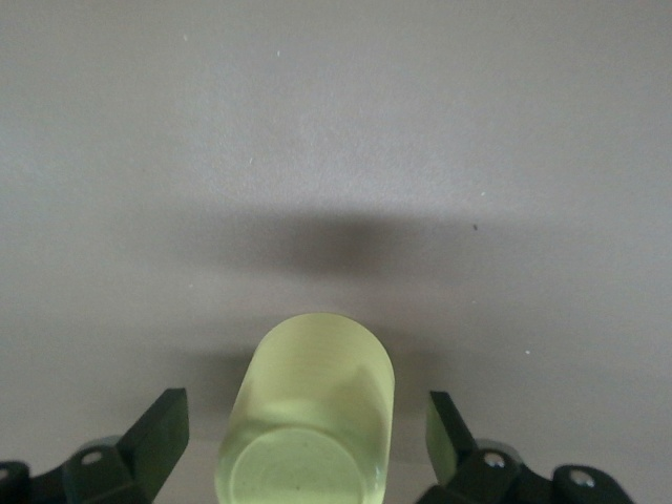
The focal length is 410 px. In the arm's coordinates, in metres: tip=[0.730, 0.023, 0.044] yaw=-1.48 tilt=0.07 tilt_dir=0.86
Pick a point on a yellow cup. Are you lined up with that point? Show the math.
Yellow cup: pixel (307, 441)
Where the gripper would land: (311, 401)
Offset right in the image ≈ 0.003 m
Offset up in the image ≈ 0.006 m (as if seen from straight overhead; perspective puts the point's pixel below the landing spot)
Image right, in the arm's axes = (cos(yaw), sin(yaw)) = (cos(-1.48), sin(-1.48)) = (0.091, -0.996)
Image up, in the arm's axes = (-sin(yaw), cos(yaw)) = (0.996, 0.091)
Move = offset right × image right + offset up × image up = 0.003 × (0.091, -0.996) + 0.006 × (0.996, 0.091) = (0.006, -0.002) m
Goal = tip + move = (0.730, 0.023) + (0.006, -0.002) = (0.736, 0.021) m
Distance to move = √(0.006² + (-0.002)²) = 0.006 m
Lined up (within 0.02 m)? 0.006 < 0.02, so yes
